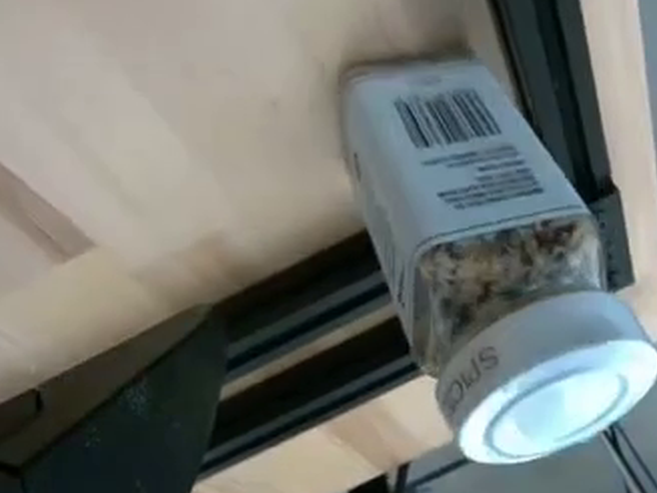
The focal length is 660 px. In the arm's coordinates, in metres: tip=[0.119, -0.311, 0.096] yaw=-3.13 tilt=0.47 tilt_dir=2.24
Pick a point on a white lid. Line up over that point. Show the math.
White lid: at (553, 371)
Where the gripper would land: (328, 54)
Error right in the picture ≈ 0.021 m
Error up in the picture ≈ -0.020 m
Picture right, in the arm's axes = (cos(yaw), sin(yaw)) = (cos(-3.13), sin(-3.13)) = (-1.000, -0.012)
Picture up, in the arm's axes = (-sin(yaw), cos(yaw)) = (0.012, -1.000)
Move = error right × picture right + error up × picture up = 0.021 × (-1.000, -0.012) + (-0.020) × (0.012, -1.000) = (-0.021, 0.020) m
Goal = tip + move = (0.119, -0.311) + (-0.021, 0.020) = (0.098, -0.291) m
Length of the move = √((-0.021)² + 0.020²) = 0.029 m
Already lined up (within 0.02 m)? 0.029 ≥ 0.02, so no
